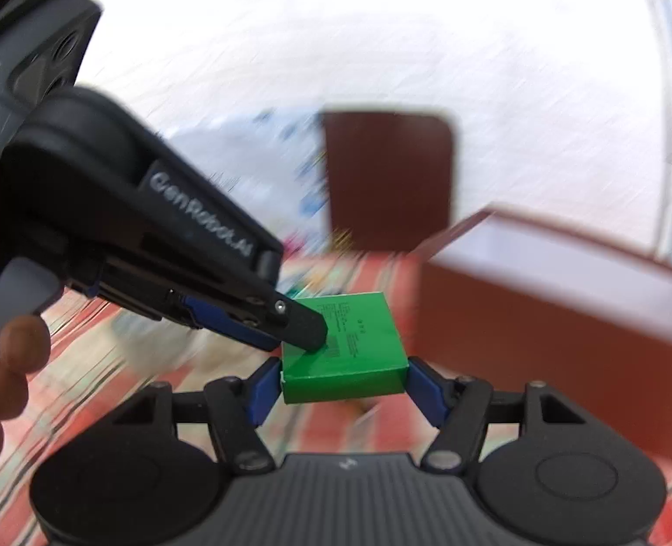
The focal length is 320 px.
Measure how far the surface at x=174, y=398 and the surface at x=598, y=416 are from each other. roughly 23.8 centimeters
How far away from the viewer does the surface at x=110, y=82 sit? roughly 47.5 centimeters
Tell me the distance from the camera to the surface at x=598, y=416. roughly 14.6 centimeters
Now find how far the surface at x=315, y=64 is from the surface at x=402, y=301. roughly 37.8 centimeters
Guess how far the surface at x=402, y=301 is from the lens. roughly 35.3 centimeters
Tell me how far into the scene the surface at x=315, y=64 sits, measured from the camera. roughly 42.6 centimeters
